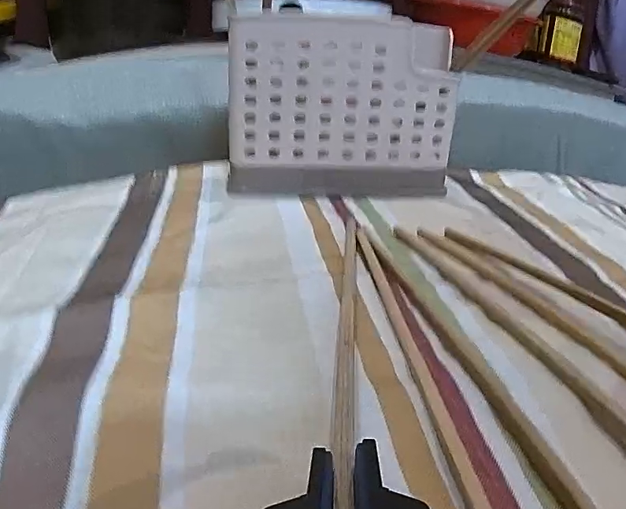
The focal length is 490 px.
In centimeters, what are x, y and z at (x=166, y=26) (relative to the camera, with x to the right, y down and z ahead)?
(-20.7, -33.0, 61.1)

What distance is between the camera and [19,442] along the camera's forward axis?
0.141 m

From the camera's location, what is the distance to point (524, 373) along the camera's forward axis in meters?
0.187

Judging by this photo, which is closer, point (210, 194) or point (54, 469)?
point (54, 469)

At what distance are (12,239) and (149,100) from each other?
0.238m

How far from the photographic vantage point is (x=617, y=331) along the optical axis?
0.221 m

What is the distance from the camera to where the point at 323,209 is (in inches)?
13.95

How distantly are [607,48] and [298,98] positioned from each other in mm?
874

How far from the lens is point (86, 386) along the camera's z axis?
17.0 cm

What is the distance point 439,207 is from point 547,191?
0.538 ft

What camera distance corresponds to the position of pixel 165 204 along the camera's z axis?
14.20 inches

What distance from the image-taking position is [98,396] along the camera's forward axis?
6.52 inches

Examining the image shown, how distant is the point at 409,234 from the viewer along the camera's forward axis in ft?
1.030

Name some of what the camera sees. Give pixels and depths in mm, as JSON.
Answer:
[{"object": "wooden chopstick", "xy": [346, 380], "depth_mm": 177}, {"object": "striped desk", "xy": [21, 404], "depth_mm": 158}]

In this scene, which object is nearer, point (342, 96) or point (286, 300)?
point (286, 300)

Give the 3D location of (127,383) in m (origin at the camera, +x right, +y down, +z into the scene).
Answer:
(-0.073, 0.048, 0.174)

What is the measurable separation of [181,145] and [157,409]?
15.18 inches

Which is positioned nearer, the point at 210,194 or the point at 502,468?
the point at 502,468
